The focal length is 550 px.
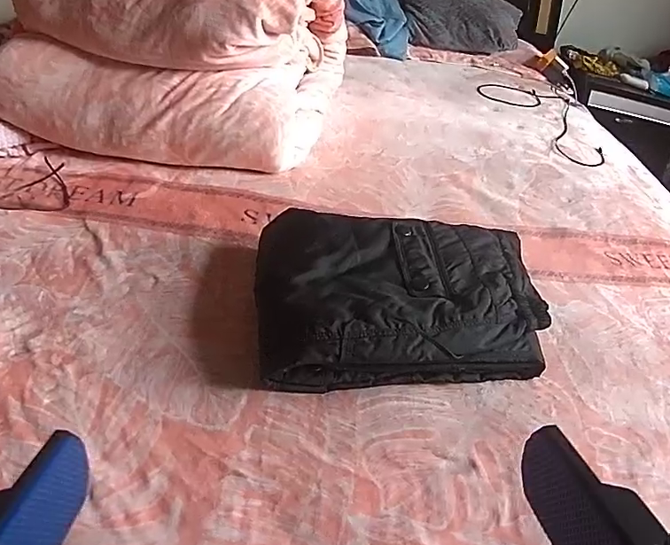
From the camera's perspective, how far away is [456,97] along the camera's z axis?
135.7cm

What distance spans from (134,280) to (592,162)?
1007 millimetres

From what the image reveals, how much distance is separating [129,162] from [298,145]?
30.0 cm

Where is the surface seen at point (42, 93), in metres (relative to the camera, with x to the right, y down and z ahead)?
(-0.522, -0.324, 0.832)

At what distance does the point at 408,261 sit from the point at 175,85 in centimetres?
51.7

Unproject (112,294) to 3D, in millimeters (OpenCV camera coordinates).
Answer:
(-271, 27, 624)

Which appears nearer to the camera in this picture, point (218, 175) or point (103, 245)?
point (103, 245)

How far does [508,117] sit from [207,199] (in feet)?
2.757

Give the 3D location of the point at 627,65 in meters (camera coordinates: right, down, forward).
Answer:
(1.227, -0.854, 1.898)

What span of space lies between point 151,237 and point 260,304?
0.815ft

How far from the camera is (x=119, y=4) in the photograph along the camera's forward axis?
79.5cm

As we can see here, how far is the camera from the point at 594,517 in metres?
0.085

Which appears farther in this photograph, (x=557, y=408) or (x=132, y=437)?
(x=557, y=408)

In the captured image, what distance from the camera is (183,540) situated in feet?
1.306

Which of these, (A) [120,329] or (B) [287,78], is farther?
(B) [287,78]

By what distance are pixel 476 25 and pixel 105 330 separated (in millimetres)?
1616

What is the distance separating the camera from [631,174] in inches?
44.48

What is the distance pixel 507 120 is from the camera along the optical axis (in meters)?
1.263

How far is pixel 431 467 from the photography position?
488 mm

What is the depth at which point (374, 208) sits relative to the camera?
856 mm

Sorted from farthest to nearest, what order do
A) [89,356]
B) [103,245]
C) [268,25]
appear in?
[268,25], [103,245], [89,356]

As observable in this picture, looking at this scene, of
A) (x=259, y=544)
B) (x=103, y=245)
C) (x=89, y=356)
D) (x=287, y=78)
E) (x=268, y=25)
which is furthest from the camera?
(x=287, y=78)

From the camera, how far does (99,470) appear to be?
17.31 inches
